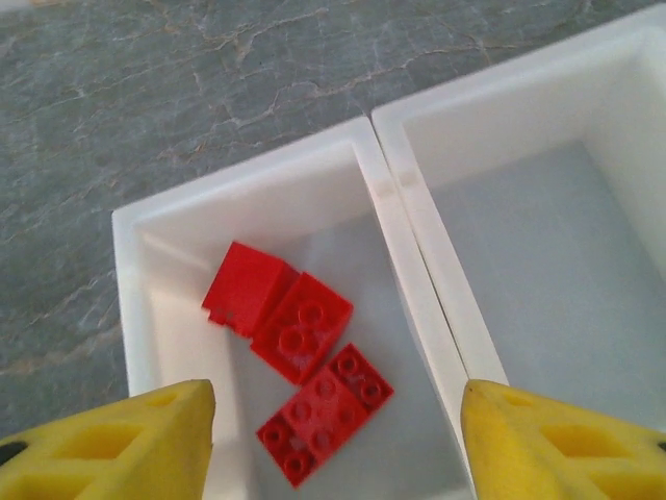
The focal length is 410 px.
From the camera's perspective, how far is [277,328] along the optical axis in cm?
20.2

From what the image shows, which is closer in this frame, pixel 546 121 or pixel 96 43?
pixel 546 121

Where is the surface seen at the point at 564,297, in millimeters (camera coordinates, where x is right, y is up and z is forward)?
(113, -25, 202)

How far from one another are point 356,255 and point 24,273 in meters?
0.231

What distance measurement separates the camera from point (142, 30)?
1.073 feet

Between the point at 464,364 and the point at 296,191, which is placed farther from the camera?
the point at 296,191

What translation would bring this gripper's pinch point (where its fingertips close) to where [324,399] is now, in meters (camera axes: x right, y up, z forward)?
(-0.007, -0.036, 0.097)

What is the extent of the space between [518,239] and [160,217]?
0.581 ft

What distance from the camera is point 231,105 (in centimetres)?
28.4

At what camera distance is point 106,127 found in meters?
0.302

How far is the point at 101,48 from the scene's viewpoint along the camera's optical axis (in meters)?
0.330

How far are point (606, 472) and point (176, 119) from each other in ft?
1.003

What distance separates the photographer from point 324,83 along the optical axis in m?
0.274

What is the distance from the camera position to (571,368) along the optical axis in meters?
0.192

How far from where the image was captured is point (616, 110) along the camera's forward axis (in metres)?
0.182

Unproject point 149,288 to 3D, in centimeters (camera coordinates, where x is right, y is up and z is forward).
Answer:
(-7.9, -1.7, 17.1)

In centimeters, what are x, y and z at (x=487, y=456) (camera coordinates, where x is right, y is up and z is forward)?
(3.0, -4.2, 8.0)

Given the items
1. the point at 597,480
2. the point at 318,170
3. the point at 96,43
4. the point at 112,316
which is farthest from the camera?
the point at 96,43

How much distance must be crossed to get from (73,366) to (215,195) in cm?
16.5

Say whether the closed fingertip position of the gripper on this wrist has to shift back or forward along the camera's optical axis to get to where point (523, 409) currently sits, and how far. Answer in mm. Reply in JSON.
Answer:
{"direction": "back", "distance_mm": 18}

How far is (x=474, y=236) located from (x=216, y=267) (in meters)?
0.145

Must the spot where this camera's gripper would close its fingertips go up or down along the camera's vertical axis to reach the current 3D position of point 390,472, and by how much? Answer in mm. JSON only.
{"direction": "down", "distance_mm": 73}

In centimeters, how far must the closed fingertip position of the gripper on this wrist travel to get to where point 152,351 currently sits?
9.9

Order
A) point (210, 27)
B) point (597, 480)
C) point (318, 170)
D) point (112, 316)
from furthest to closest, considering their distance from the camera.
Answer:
1. point (210, 27)
2. point (112, 316)
3. point (318, 170)
4. point (597, 480)

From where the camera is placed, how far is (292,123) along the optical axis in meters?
0.269

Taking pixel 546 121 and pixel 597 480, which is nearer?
pixel 597 480

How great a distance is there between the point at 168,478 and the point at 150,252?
5.04 inches
